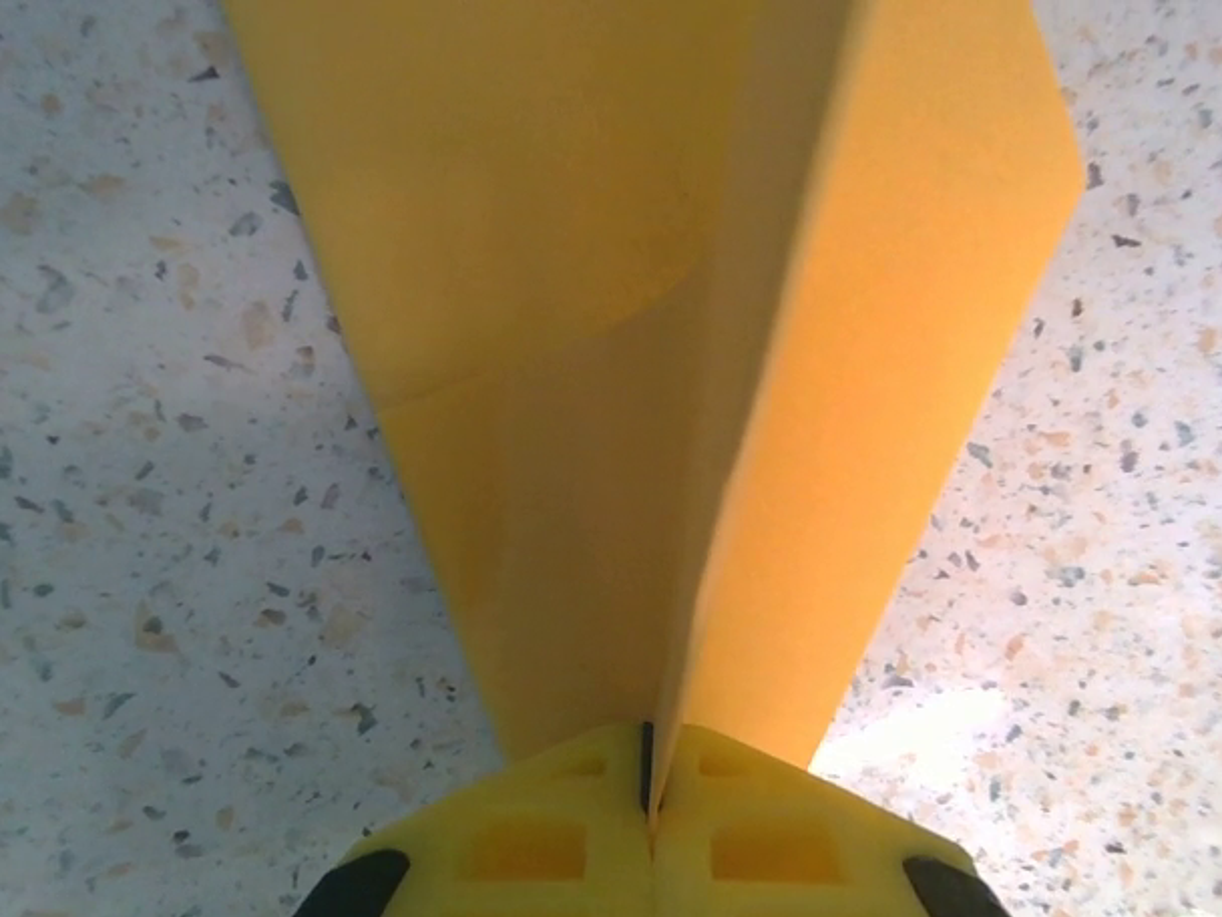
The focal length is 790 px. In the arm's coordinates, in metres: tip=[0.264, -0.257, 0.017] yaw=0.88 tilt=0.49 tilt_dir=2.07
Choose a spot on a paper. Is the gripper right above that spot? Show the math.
Paper: pixel (603, 302)
Where the gripper would land: (644, 749)
Gap right in the image ≈ -0.005 m
Gap up in the image ≈ 0.057 m
Image right, in the arm's axes = (cos(yaw), sin(yaw)) = (cos(0.88), sin(0.88)) = (0.637, 0.771)
Image up, in the arm's axes = (-sin(yaw), cos(yaw)) = (-0.771, 0.637)
Move = gap right × image right + gap up × image up = -0.005 × (0.637, 0.771) + 0.057 × (-0.771, 0.637) = (-0.047, 0.032) m
Goal = tip + move = (0.264, -0.257) + (-0.047, 0.032) = (0.217, -0.225) m
Distance to move = √((-0.047)² + 0.032²) = 0.057 m
Lined up (within 0.02 m)? 0.057 ≥ 0.02, so no
